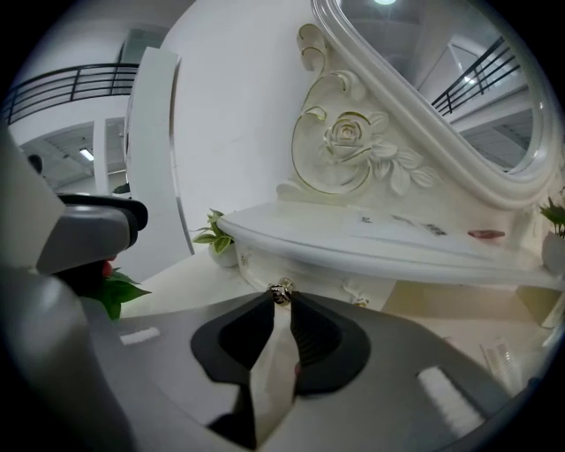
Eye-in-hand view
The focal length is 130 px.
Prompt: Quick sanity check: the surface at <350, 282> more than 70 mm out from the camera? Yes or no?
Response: Yes.

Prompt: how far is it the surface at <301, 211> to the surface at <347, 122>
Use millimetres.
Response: 126 mm.

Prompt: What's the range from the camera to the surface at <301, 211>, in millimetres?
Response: 156 mm.

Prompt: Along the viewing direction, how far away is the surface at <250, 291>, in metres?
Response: 0.16 m.

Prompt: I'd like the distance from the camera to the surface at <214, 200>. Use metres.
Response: 0.49 m.

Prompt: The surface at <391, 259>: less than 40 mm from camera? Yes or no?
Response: No.

